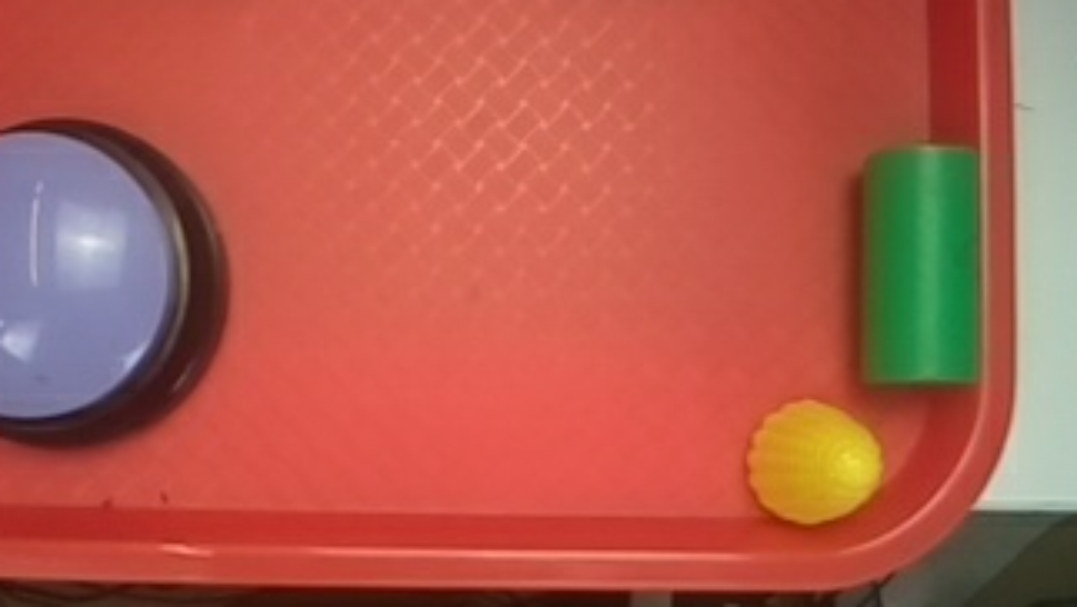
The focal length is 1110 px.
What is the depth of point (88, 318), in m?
0.269
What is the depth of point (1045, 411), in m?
0.325
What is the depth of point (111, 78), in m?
0.303
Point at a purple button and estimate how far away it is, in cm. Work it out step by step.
Location: (41, 275)
Endpoints: (27, 132), (61, 434)
Apparent size = √((61 - 27)² + (434 - 132)²) = 304 px
Real size ≈ 7.5 cm
Depth = focal length × real size / apparent size = 1110 × 7.5 / 304 = 27.4 cm
